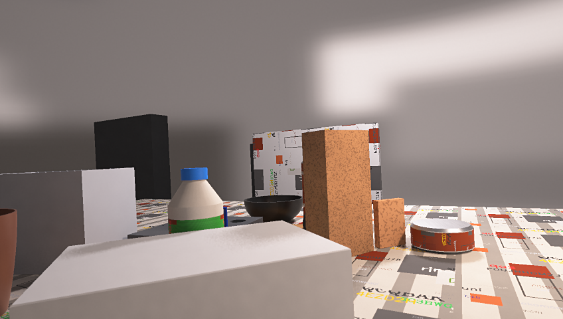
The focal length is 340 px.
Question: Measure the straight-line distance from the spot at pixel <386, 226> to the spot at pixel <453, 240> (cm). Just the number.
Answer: 9

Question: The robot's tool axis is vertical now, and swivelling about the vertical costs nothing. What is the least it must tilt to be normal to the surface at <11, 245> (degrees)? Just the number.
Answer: 85

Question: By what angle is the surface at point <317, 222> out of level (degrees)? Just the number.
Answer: 90

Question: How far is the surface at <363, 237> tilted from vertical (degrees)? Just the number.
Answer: 0

